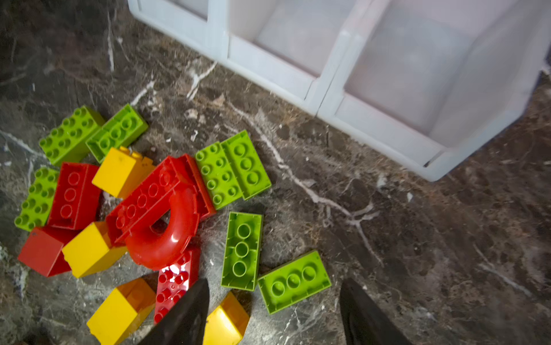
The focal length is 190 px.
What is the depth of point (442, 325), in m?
0.179
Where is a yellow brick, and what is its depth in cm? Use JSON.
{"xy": [230, 323], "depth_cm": 16.6}
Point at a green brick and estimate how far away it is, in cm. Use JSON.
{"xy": [298, 280], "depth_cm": 18.8}
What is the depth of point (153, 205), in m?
0.184
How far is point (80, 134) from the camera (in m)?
0.216
